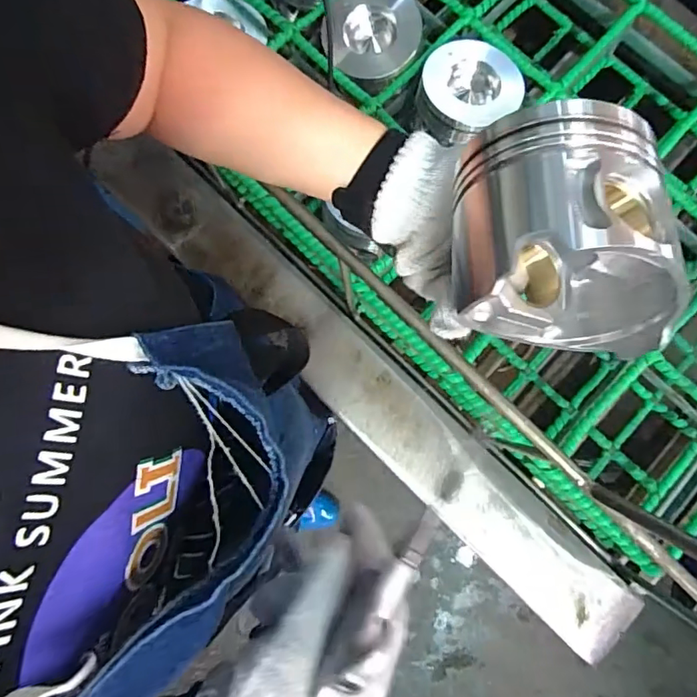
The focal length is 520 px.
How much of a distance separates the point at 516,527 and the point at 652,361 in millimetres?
222

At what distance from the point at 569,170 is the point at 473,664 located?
4.284ft

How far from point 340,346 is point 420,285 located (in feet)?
0.802

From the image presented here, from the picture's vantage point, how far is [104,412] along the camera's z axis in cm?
21.3

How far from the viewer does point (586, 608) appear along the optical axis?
0.547 m

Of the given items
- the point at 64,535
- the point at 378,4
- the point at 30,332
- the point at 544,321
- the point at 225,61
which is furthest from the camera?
the point at 378,4

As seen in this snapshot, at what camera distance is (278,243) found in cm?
61.8

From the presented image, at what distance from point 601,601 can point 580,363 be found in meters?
0.251

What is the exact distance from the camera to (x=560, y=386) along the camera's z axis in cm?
60.8

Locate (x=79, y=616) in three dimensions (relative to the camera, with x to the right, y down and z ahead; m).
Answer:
(-0.104, 0.103, 0.222)

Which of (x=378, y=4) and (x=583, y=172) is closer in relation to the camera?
(x=583, y=172)

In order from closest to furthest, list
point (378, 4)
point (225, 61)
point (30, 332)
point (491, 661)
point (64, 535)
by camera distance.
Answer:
point (30, 332) < point (64, 535) < point (225, 61) < point (378, 4) < point (491, 661)

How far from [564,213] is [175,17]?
10.14 inches

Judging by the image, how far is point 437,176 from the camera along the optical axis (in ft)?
1.026

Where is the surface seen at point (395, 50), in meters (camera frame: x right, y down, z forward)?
(0.056, -0.350, 0.578)

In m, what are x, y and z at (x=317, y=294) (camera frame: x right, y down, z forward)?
(-0.034, -0.064, 0.597)

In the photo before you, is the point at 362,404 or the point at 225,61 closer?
the point at 225,61

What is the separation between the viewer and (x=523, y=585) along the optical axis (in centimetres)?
55.9

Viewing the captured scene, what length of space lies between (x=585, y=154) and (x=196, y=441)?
0.230 meters

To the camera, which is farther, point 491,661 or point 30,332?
point 491,661

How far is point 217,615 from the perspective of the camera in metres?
0.273

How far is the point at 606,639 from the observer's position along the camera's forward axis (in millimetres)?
553

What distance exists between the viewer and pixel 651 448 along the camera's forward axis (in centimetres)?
62.5
